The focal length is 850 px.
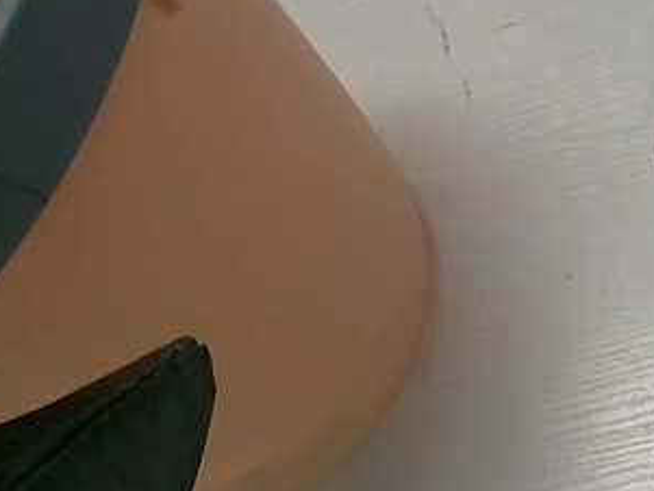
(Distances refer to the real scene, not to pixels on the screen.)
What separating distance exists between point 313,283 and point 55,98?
0.423 feet

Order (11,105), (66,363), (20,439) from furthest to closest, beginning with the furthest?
(66,363)
(11,105)
(20,439)

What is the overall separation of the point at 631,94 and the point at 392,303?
0.148 m

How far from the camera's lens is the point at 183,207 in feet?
0.736

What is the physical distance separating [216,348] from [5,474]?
0.163 m

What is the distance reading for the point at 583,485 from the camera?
321 millimetres

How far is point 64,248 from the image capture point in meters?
0.197

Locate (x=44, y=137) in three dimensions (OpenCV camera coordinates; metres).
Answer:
(-0.053, -0.020, 0.174)

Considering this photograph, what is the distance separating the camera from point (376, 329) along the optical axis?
0.337 m

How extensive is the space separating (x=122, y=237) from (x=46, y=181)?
3.6 centimetres

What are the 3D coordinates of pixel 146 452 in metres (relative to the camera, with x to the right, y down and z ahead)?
(-0.025, 0.030, 0.126)

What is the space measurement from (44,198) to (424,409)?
0.226 meters

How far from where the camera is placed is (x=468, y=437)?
35.1 cm

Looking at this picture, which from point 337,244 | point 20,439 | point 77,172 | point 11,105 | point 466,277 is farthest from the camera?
point 466,277

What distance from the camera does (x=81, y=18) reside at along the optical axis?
0.177 metres

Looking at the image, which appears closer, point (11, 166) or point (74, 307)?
point (11, 166)

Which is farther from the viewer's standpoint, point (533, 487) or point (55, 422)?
point (533, 487)

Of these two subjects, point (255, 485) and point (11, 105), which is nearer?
point (11, 105)

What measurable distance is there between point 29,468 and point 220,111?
14.6cm

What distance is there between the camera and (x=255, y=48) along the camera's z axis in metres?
0.249

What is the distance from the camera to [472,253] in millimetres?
383

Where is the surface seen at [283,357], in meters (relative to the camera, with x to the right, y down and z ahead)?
(-0.013, 0.037, 0.286)

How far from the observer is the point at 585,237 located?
0.359 m
